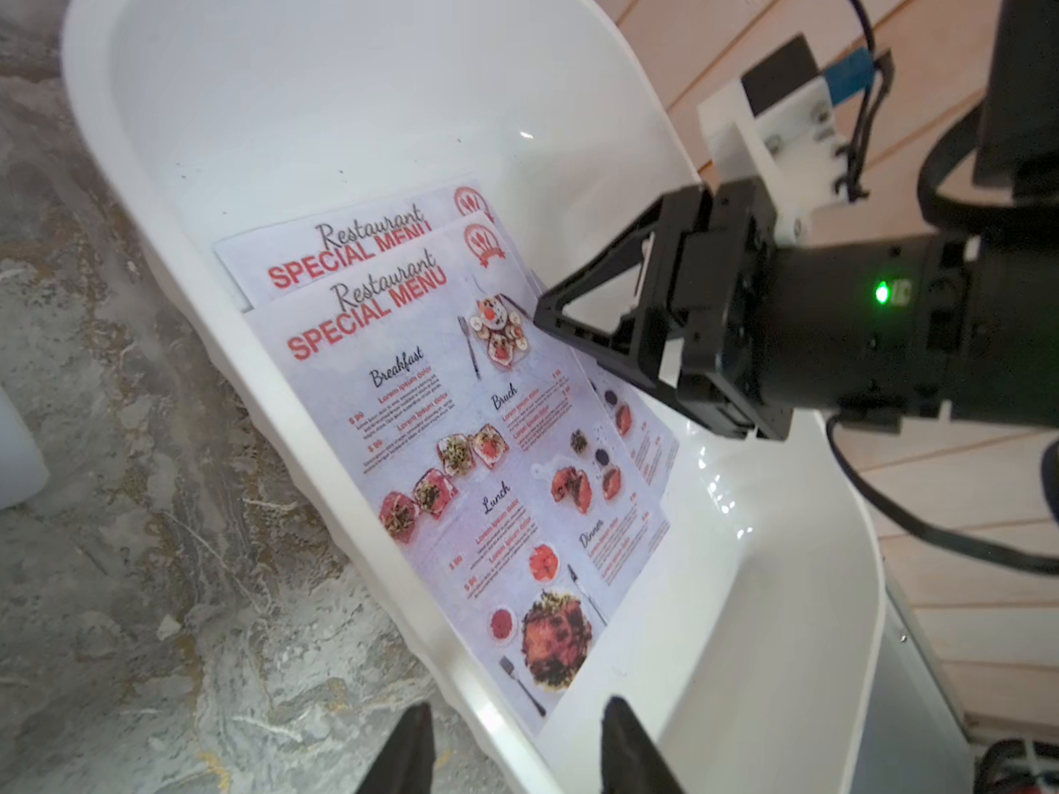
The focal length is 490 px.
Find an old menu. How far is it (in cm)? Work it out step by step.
Pixel: (458, 411)
Edges: (340, 223), (607, 625)
Size in pixels = sqrt((607 - 340)**2 + (625 - 223)**2) = 483 px
Real size ~ 21.2 cm
Distance from the camera = focal length * real size / size in pixels = 490 * 21.2 / 483 = 21.5 cm
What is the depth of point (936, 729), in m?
0.424
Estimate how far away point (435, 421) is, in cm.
21.1
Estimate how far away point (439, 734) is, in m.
0.190
